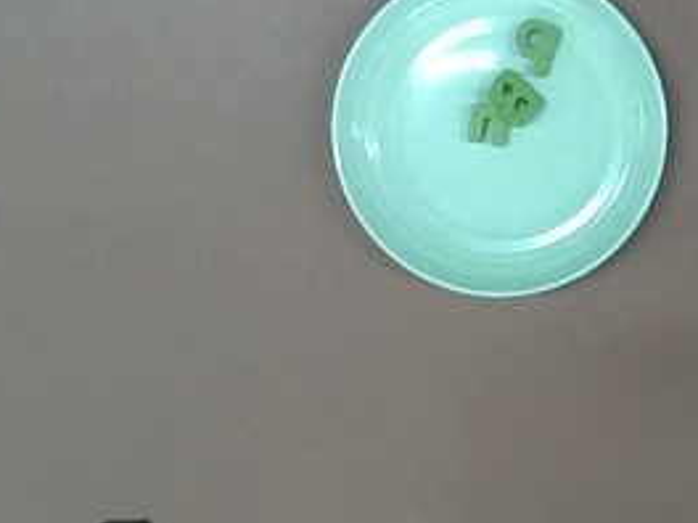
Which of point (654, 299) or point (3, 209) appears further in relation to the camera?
point (3, 209)

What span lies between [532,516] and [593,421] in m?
0.07

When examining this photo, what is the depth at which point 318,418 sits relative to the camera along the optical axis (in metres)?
0.68

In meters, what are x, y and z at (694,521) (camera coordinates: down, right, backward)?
(0.168, 0.221, -0.642)

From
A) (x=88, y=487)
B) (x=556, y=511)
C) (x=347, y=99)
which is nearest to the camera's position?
(x=347, y=99)

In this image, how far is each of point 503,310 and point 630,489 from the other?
0.14 meters

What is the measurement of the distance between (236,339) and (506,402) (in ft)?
0.58

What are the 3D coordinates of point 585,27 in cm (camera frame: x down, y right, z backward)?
(-14.0, 14.1, -59.5)

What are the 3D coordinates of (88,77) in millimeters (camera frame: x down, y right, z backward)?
(-116, -161, -672)

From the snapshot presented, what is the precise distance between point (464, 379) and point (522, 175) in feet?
0.45

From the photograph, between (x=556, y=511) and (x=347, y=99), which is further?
(x=556, y=511)

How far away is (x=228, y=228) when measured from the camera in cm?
67.1

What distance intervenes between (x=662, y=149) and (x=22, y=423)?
452mm

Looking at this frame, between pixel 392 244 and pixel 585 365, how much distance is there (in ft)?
0.47

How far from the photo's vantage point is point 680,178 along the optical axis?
0.61m

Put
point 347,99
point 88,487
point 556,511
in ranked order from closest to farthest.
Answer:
point 347,99
point 556,511
point 88,487

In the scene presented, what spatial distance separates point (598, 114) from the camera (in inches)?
23.88

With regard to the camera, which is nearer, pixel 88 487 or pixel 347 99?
pixel 347 99

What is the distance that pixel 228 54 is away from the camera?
2.137ft

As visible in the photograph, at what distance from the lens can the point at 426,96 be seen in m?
0.63

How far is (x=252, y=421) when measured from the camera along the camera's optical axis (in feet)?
2.27

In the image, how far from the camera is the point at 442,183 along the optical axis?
2.080ft

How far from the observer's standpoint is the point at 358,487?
68.4 cm
